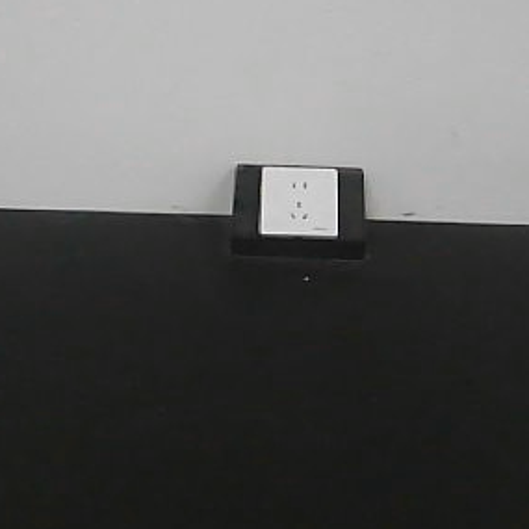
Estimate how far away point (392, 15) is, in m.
0.967
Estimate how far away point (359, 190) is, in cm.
102.9
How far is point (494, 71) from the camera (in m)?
0.989
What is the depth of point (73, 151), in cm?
105.7
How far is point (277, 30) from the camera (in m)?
0.987
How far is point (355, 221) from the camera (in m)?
0.998
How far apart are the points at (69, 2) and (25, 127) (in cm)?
16.0
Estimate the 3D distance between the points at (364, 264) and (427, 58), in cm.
23.2
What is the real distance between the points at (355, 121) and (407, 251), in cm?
15.5
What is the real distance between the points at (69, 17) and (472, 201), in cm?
50.0
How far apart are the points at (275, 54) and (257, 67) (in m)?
0.025
